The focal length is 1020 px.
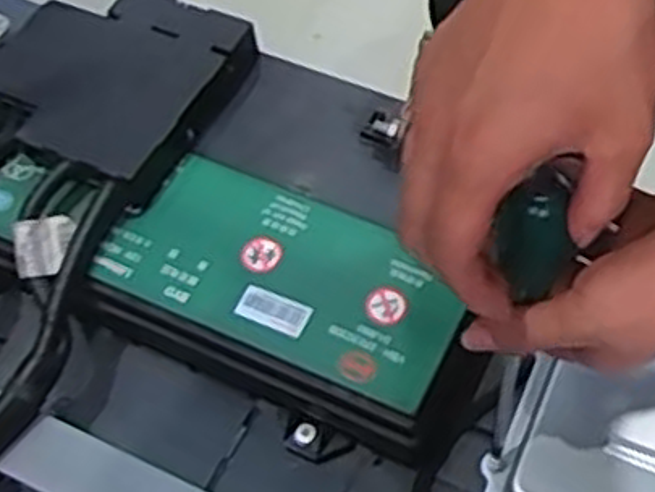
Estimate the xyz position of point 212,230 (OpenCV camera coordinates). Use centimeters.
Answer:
(-6.9, -0.9, 62.5)

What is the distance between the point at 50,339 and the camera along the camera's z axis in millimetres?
599

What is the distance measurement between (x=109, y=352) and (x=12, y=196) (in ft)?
0.378

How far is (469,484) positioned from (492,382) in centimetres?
6.2

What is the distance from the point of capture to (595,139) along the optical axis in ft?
1.102

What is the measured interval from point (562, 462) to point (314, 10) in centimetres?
81.3

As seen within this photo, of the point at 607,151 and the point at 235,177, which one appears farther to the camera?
the point at 235,177

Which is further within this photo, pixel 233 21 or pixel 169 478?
pixel 233 21

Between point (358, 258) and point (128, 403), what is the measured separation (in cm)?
17.0

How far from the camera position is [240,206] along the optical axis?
634 millimetres

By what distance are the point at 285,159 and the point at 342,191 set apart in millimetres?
45

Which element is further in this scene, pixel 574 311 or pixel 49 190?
pixel 49 190

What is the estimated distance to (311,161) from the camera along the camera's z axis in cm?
64.9

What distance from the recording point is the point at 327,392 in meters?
0.575

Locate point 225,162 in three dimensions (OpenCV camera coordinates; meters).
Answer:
(-0.065, -0.053, 0.657)

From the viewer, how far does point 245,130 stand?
0.669 metres

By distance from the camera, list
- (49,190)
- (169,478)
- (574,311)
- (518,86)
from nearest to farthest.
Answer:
(518,86) < (574,311) < (169,478) < (49,190)

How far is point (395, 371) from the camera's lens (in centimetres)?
56.7

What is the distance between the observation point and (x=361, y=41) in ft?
3.914

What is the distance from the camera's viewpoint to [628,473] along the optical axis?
1.667 feet

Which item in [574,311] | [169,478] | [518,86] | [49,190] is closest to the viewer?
[518,86]

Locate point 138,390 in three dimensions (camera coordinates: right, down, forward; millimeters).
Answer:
(-117, 90, 646)

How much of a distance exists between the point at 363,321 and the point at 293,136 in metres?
0.142
